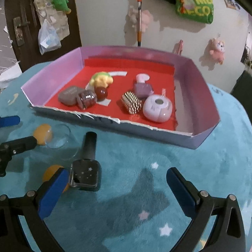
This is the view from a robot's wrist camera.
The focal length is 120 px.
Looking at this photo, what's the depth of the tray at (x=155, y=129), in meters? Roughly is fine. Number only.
0.13
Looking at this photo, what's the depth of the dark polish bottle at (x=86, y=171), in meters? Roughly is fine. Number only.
0.12
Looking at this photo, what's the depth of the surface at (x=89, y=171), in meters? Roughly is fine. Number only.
0.12
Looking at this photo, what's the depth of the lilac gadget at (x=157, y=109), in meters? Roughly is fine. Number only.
0.17
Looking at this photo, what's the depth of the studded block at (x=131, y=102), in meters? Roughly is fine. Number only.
0.18
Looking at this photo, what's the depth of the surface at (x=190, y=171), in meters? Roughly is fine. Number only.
0.14
